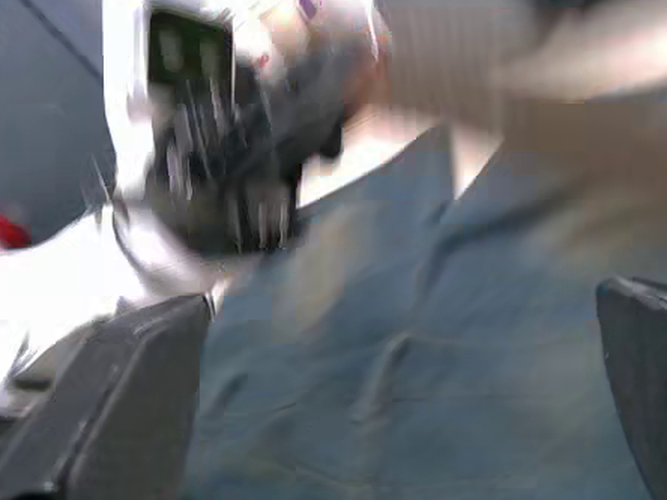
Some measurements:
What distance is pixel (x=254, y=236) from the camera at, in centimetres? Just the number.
20.8

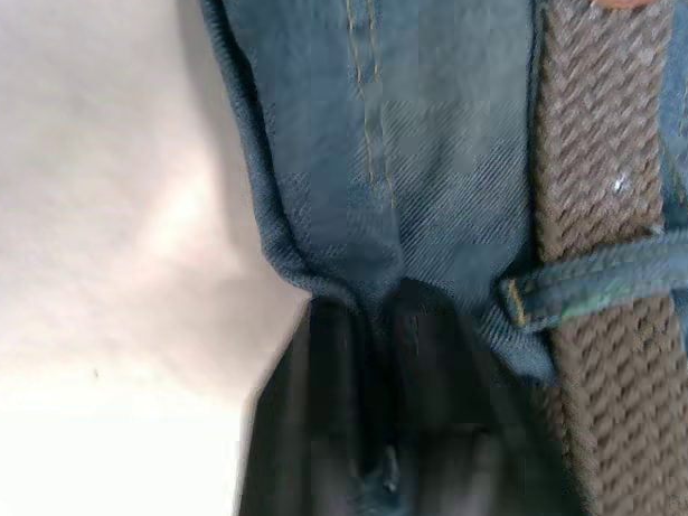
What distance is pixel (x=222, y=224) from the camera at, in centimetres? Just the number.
10.5

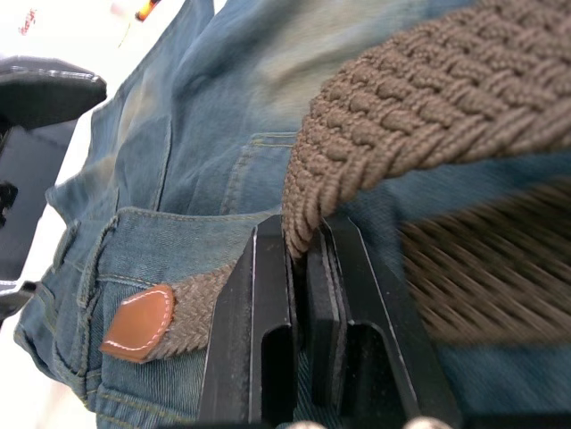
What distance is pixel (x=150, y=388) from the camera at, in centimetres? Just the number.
11.4

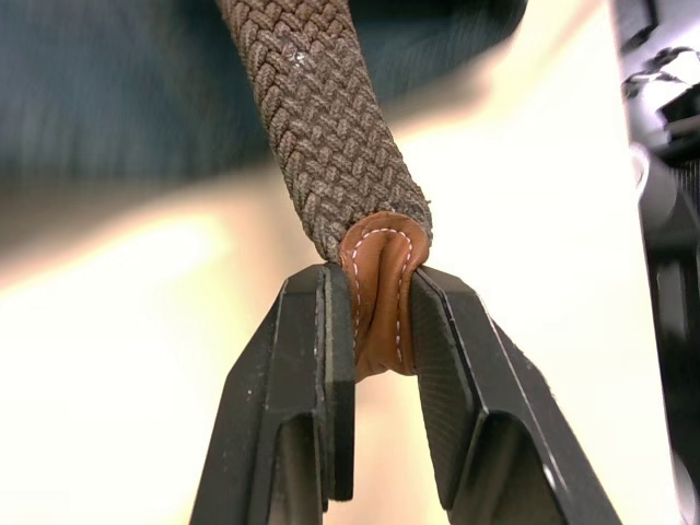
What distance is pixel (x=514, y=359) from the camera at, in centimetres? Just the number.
6.5

